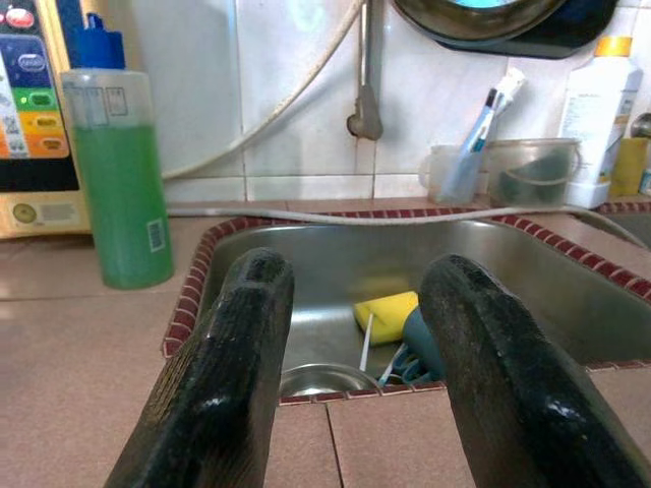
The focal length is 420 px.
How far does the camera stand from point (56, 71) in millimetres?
343

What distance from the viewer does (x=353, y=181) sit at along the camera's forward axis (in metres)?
0.610

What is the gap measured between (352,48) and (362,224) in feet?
0.761

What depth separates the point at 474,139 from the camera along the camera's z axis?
55.1 cm

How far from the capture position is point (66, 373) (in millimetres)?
244

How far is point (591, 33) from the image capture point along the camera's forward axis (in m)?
0.553

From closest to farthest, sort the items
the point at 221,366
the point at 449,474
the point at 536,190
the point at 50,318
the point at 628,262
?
1. the point at 221,366
2. the point at 449,474
3. the point at 50,318
4. the point at 628,262
5. the point at 536,190

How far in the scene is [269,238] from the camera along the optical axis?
522 mm

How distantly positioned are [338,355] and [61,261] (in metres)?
0.320

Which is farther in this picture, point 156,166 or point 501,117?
point 501,117

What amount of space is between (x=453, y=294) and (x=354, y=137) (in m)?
0.523

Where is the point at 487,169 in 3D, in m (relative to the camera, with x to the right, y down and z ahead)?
(0.220, -0.101, 0.568)

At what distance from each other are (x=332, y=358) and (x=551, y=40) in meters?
0.516

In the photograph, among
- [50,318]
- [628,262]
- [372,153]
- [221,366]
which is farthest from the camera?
[372,153]

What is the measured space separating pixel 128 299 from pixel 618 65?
0.633 meters

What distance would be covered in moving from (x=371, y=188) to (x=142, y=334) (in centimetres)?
41.4

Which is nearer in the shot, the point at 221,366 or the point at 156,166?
the point at 221,366

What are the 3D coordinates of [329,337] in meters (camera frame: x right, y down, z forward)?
(0.000, 0.127, 0.546)

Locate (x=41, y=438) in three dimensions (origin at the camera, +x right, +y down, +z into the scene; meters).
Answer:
(-0.141, 0.097, 0.200)

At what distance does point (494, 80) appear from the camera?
23.28 inches

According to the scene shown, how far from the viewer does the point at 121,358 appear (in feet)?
0.846

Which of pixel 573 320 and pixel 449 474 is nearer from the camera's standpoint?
pixel 449 474

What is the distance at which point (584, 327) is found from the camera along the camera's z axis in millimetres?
427
